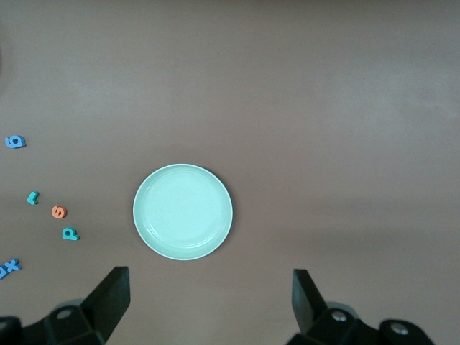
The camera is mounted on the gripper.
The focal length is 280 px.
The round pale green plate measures 0.200 meters across.
